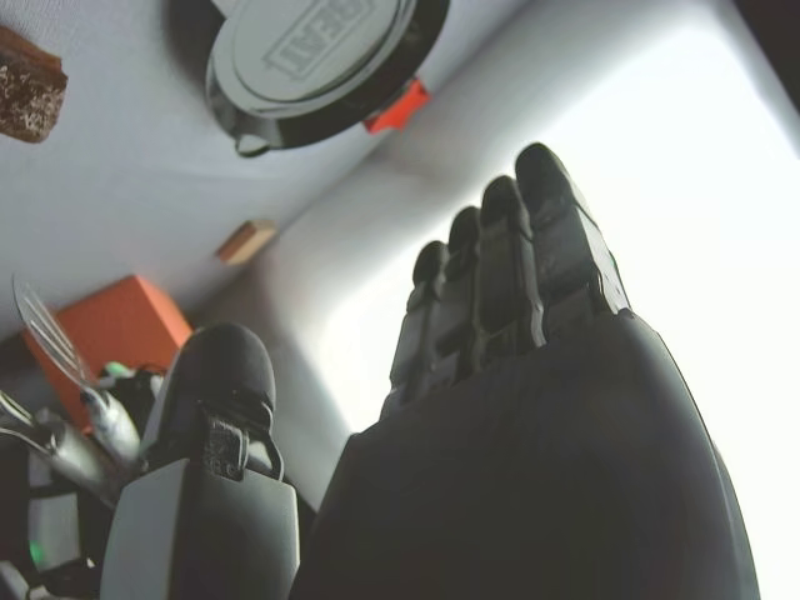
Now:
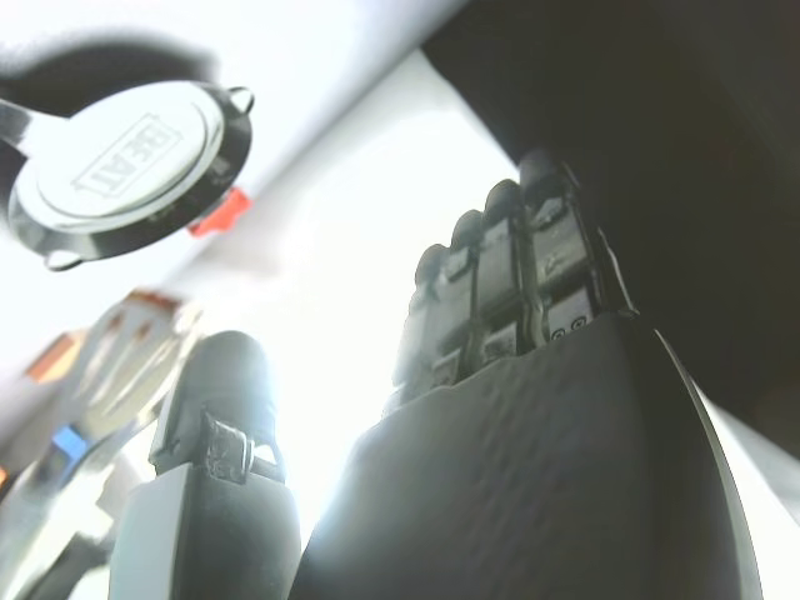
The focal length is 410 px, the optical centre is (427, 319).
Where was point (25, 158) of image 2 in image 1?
[223, 18]
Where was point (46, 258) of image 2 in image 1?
[237, 141]
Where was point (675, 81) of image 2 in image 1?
out of view
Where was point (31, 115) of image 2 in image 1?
out of view
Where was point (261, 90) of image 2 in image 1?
out of view
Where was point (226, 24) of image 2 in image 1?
out of view
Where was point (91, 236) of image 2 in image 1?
[278, 122]
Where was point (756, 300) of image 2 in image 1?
out of view
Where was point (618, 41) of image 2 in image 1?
out of view
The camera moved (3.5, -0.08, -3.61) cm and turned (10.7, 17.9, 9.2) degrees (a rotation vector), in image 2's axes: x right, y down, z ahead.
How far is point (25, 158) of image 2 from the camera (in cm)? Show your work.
In image 1: (223, 18)
Lens distortion: too large to triangulate
Estimated depth ≈ 19.4 cm
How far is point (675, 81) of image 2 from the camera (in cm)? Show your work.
In image 1: out of view, so can't triangulate
Estimated depth ≈ 46.5 cm
